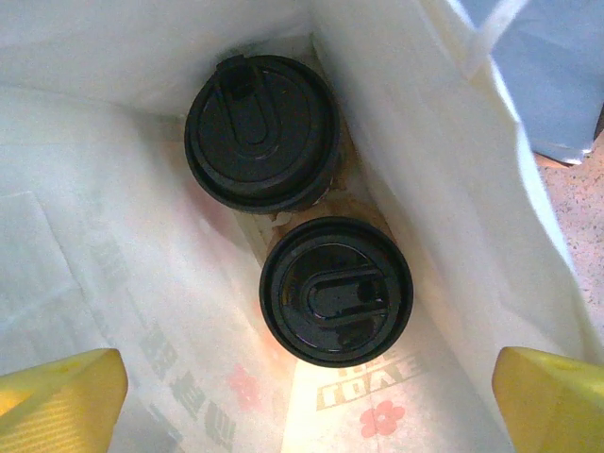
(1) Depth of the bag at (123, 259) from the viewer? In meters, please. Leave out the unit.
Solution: 0.152
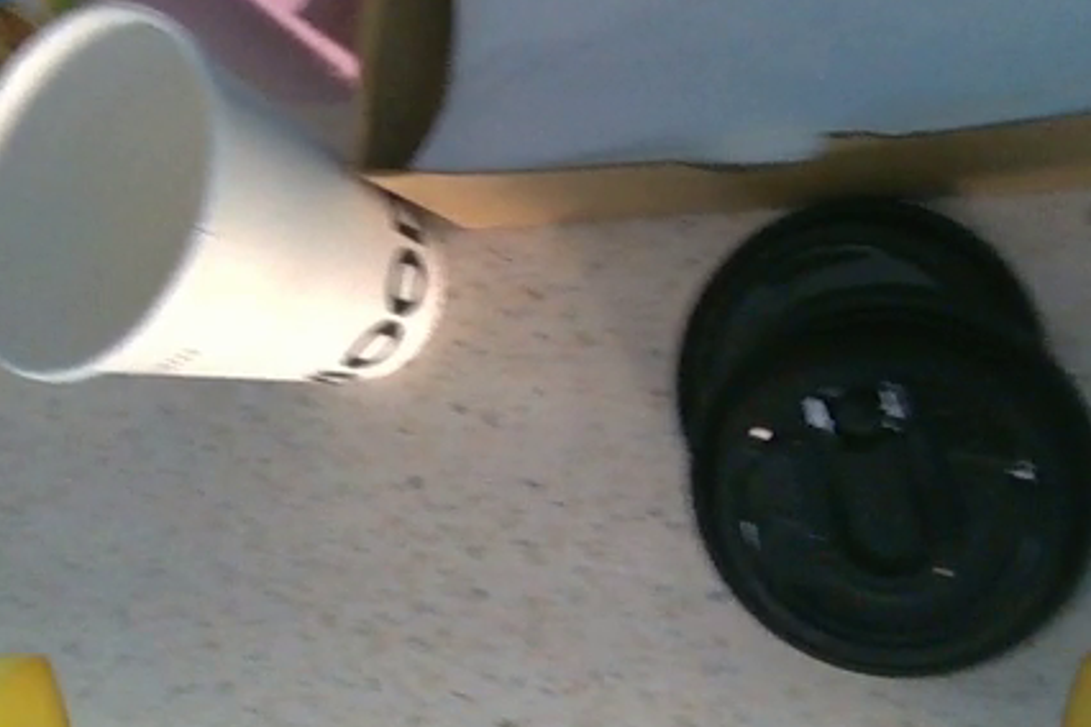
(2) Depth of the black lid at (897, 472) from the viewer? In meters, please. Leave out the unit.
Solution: 0.208
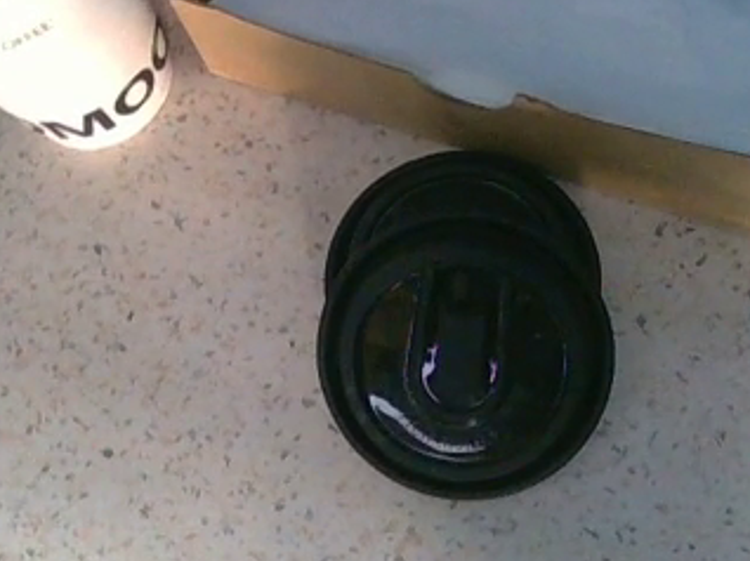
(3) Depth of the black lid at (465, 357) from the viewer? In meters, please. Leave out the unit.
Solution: 0.267
